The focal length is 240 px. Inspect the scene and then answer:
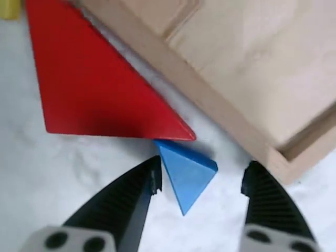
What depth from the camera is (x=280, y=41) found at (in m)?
0.098

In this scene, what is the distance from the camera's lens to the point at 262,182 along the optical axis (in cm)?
10.4

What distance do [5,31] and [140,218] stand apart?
95 millimetres

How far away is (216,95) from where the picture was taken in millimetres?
106

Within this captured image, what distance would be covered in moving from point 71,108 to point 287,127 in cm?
10.0

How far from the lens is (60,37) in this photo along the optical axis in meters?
0.092

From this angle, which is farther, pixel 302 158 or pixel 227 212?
pixel 227 212

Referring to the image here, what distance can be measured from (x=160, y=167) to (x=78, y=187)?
0.047 meters

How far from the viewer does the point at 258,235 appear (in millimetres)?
74

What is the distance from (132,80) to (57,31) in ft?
0.110

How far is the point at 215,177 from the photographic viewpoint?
0.413 feet

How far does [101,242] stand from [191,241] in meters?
0.089

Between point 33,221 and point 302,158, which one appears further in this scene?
point 33,221

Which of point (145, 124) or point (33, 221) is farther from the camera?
point (33, 221)

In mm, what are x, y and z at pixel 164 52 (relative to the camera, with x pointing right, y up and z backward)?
(-4, 31, -98)

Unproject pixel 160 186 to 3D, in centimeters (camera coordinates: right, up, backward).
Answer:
(-0.7, -3.1, -12.2)

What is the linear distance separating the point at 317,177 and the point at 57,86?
0.136 metres

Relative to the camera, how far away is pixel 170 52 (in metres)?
0.099

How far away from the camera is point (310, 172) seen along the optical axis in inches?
4.94

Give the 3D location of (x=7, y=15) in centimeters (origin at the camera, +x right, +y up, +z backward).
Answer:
(-6.3, 4.2, -8.8)

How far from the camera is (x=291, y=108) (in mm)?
110
